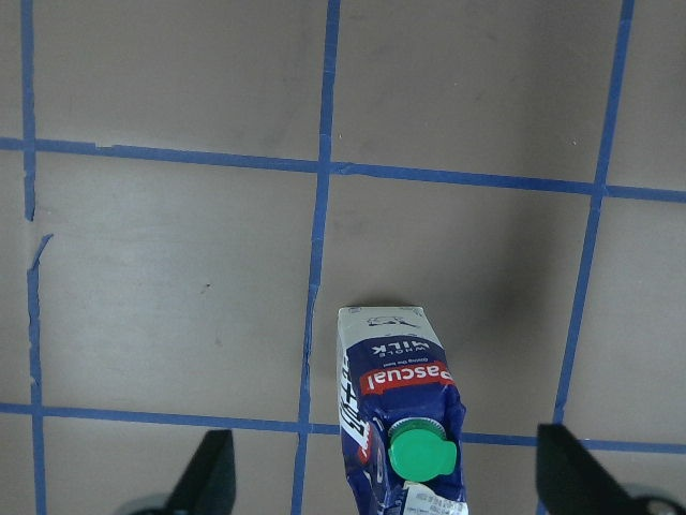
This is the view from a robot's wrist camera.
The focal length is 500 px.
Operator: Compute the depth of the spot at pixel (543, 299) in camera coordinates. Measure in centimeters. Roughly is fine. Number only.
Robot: 45
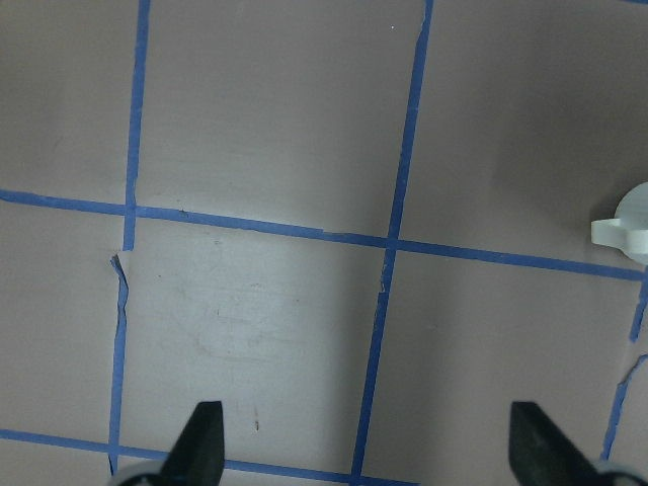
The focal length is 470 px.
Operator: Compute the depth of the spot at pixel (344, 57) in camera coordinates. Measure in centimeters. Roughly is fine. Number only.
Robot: 41
